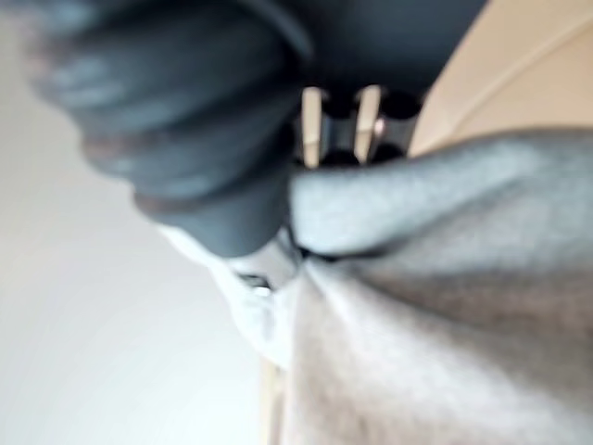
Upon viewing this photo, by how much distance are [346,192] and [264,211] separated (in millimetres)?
26

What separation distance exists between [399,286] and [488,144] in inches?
1.84

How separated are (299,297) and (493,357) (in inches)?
1.97

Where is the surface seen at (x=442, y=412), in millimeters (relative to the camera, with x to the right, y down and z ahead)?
(33, 39, 61)

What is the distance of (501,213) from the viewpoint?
0.252 ft

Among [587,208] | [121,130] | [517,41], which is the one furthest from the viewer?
[517,41]

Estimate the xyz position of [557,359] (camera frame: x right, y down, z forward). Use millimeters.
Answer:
(55, 26, 57)

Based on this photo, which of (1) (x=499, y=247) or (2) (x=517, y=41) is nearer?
(1) (x=499, y=247)

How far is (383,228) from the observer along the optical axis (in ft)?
0.269

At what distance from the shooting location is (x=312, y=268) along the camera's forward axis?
9.0cm

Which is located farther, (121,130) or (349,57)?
(349,57)

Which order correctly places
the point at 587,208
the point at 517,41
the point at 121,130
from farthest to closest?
the point at 517,41 → the point at 587,208 → the point at 121,130

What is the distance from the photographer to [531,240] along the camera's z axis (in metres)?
0.074

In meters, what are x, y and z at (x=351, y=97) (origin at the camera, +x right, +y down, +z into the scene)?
(0.021, -0.045, 0.093)

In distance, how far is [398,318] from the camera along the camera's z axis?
0.235ft

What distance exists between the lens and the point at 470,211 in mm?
79

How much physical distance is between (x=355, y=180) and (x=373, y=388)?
0.054m

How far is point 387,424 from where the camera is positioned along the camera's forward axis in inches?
2.54

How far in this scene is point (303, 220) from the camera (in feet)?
0.276

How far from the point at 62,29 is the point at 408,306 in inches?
3.42

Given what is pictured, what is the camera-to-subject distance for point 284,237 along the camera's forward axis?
0.277 ft
